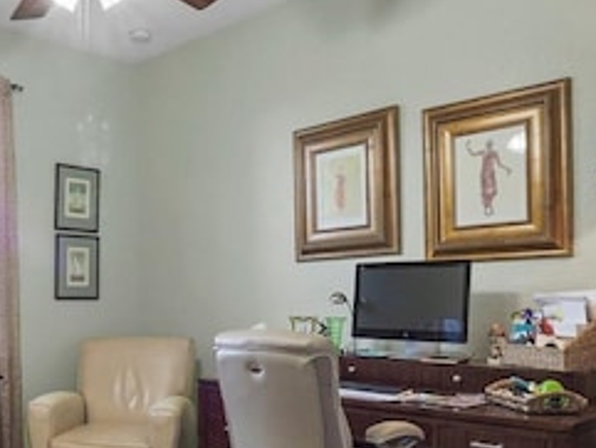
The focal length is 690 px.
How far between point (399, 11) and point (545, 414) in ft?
6.75

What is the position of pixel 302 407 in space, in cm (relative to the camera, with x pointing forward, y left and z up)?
(228, 0, -60)

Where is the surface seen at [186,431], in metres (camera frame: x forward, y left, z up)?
(3.67, 0.61, -1.14)

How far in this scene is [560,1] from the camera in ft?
10.9

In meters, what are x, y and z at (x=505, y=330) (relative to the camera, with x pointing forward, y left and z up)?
(3.27, -0.83, -0.47)

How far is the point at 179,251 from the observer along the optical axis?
176 inches

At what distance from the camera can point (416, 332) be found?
3.18m

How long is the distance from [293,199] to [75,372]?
1.75m

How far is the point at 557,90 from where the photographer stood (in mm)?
3270

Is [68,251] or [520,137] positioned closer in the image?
[520,137]

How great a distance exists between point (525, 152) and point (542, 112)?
17 centimetres

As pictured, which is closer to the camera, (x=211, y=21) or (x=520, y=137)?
(x=520, y=137)

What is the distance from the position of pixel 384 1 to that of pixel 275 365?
2191 millimetres

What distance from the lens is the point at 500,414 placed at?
2572mm

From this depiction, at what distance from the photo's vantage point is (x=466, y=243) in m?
3.43

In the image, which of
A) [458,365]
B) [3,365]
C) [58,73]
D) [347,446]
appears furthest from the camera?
[58,73]

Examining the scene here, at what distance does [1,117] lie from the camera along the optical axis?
3.81m

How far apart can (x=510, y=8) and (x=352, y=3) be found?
0.79 metres

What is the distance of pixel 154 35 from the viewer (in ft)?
14.4

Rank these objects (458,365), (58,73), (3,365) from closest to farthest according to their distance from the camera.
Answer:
1. (458,365)
2. (3,365)
3. (58,73)

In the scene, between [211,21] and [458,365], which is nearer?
[458,365]

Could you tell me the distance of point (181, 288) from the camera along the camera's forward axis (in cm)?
443

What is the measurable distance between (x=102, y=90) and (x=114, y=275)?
126cm
